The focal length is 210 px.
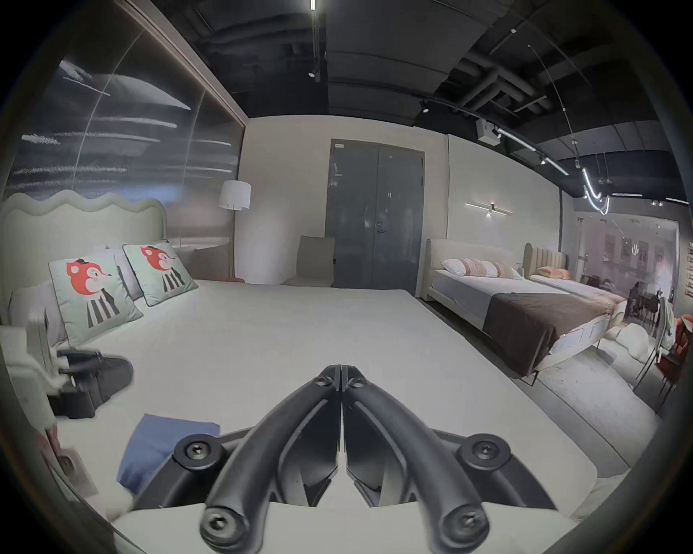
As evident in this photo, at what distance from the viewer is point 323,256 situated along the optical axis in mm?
2033

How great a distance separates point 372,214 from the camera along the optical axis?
9.376 ft

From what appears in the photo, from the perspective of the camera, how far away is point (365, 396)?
0.079 m

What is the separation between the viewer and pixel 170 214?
53.56 inches

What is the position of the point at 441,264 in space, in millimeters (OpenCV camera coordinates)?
(1386, -205, 2802)

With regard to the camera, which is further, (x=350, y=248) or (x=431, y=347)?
(x=350, y=248)

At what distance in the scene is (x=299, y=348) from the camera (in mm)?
612

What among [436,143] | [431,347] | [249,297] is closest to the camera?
[431,347]

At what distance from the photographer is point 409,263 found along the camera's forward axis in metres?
3.055

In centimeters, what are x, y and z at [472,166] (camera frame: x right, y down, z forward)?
(215.1, -190.8, 275.3)

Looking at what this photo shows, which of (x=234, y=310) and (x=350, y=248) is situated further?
(x=350, y=248)

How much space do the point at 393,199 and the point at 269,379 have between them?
114.68 inches

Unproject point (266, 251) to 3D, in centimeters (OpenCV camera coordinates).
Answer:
(-114.5, -37.6, 278.5)

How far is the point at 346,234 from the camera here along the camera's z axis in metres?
2.882

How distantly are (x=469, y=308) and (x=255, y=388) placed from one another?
2093 millimetres

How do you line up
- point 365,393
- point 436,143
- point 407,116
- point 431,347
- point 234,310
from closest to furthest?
point 365,393
point 431,347
point 234,310
point 407,116
point 436,143

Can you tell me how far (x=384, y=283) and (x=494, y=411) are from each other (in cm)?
277.9

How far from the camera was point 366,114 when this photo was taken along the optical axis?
2.434 meters

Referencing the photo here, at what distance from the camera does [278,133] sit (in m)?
2.488

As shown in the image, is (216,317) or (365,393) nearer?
(365,393)

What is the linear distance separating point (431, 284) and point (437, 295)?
24.8cm

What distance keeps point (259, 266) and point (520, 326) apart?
3097 mm

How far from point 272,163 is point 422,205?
233.3 cm
